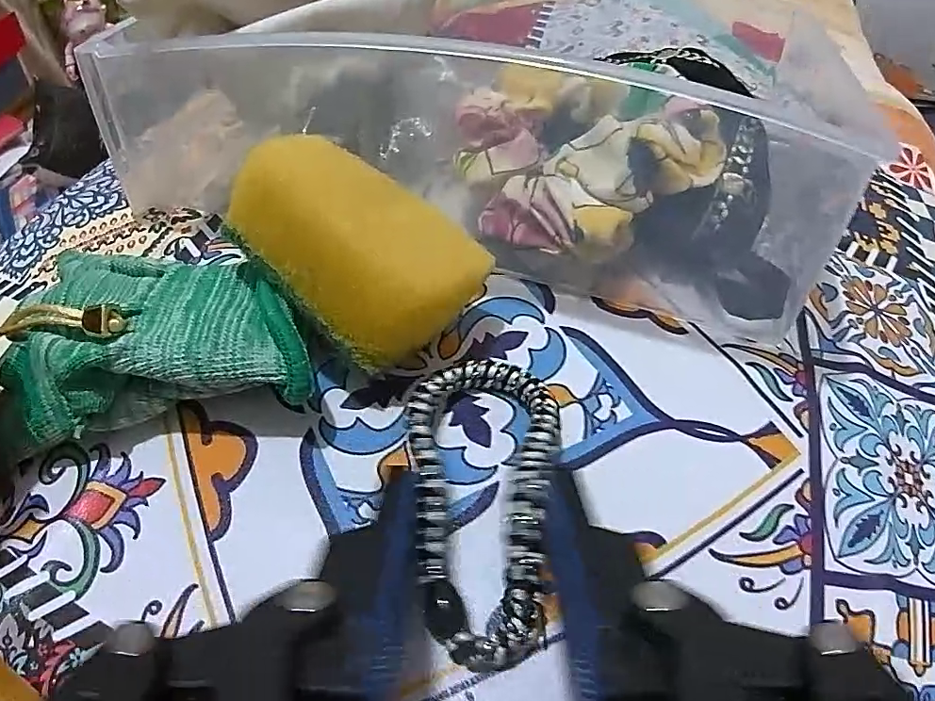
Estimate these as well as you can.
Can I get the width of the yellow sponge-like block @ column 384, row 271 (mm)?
approximately 38 millimetres

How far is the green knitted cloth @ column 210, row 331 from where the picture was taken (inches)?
approximately 5.2 inches

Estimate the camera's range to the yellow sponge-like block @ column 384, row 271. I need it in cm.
approximately 12.9 centimetres

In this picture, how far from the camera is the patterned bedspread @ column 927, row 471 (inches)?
approximately 5.1 inches

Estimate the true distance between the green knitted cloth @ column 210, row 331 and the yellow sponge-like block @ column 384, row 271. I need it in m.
approximately 0.047 metres

